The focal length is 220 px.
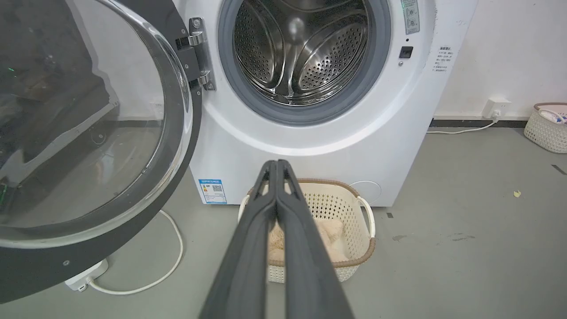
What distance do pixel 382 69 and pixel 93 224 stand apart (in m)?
0.545

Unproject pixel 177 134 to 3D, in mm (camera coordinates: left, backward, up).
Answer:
(168, -348, 31)

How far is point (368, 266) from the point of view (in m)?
0.565

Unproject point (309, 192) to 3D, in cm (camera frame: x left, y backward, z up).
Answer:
(-7.8, -62.3, -11.0)

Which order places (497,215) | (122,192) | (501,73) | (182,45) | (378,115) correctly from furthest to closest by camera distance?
(501,73), (497,215), (378,115), (182,45), (122,192)

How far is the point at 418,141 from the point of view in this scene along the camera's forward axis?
52.3cm

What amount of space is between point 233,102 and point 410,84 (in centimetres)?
38.8

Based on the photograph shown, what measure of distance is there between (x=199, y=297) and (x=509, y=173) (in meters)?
1.178

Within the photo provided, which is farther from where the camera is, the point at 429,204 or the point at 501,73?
the point at 501,73

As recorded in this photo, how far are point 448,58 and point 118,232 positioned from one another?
67.4cm

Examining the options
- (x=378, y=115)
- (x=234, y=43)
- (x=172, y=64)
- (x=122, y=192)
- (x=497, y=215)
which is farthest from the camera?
(x=497, y=215)

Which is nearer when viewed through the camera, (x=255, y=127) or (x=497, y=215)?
(x=255, y=127)

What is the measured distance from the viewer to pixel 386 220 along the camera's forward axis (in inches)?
26.72

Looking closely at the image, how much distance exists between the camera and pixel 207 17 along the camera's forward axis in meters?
0.404

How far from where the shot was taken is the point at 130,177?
345mm

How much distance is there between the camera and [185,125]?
0.337 meters

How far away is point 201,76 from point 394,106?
0.421 metres

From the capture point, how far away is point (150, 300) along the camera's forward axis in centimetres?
51.1

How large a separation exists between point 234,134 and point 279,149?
0.121m

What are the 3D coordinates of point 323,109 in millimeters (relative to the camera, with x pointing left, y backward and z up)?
(-97, -515, 106)

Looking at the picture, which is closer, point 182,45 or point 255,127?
point 182,45

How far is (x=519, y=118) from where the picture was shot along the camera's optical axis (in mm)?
1051

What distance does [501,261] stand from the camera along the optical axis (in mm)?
555
